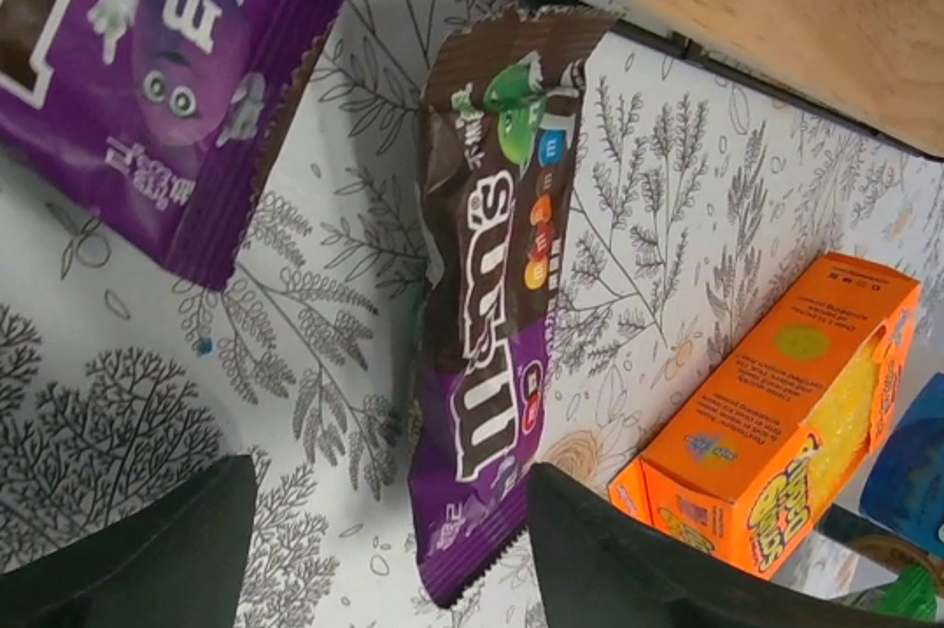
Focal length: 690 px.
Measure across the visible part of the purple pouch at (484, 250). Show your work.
Real size ≈ 13.1 cm
Opposite edges: (426, 589), (525, 15)
Size in the image = √((525 - 426)² + (589 - 15)²) = 582 px
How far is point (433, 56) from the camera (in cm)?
14.1
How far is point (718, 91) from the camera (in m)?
0.21
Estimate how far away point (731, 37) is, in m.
0.18
